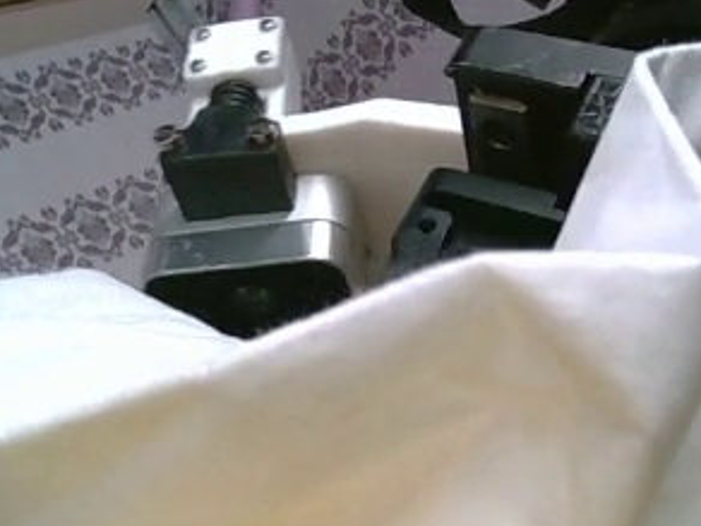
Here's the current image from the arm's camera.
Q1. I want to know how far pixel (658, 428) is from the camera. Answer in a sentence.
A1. The depth of pixel (658, 428) is 6.9 cm.

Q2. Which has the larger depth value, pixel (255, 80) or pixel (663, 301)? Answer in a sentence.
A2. When pixel (255, 80) and pixel (663, 301) are compared by camera distance, the farther is pixel (255, 80).

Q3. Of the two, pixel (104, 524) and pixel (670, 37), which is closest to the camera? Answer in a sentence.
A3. Comparing how far pixel (104, 524) and pixel (670, 37) are from the camera, the nearer is pixel (104, 524).

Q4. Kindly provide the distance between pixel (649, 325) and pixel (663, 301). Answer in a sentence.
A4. A string stretched from pixel (649, 325) to pixel (663, 301) would measure 0.2 cm.

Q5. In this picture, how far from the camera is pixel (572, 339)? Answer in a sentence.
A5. From the viewpoint of this photo, pixel (572, 339) is 6.8 cm away.

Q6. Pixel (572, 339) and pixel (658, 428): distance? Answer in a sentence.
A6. As the crow flies, pixel (572, 339) to pixel (658, 428) is 1.0 cm.

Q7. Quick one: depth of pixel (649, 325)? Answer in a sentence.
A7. Pixel (649, 325) appears at a camera distance of 6.8 cm.

